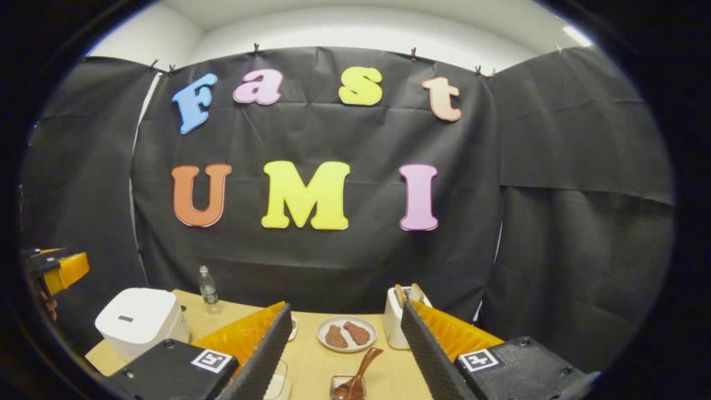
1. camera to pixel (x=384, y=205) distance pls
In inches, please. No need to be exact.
36 inches.
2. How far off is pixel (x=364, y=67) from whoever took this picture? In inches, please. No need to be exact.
37 inches.
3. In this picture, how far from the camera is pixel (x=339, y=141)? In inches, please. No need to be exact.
36 inches.
